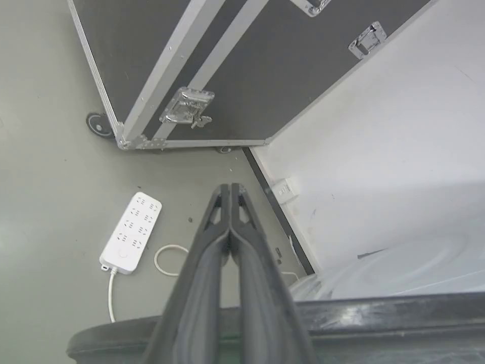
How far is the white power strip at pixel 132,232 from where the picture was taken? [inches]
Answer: Approx. 28.6 inches
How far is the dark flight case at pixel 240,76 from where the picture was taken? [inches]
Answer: Approx. 30.7 inches
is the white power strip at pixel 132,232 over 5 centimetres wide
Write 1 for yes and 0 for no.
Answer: 1
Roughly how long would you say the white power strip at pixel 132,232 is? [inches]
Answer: Approx. 9.8 inches
